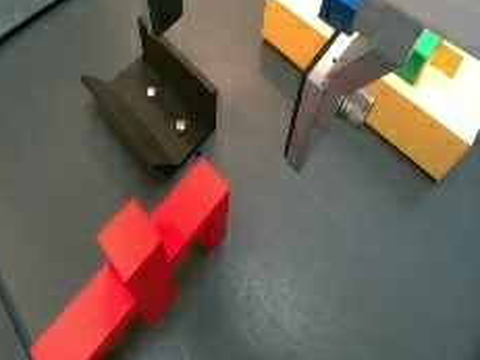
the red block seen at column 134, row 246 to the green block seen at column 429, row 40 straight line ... 11.8 in
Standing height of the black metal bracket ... 1.7 in
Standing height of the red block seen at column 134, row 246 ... 3.9 in
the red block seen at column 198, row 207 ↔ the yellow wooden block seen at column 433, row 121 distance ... 9.1 in
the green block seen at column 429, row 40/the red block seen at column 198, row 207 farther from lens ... The green block
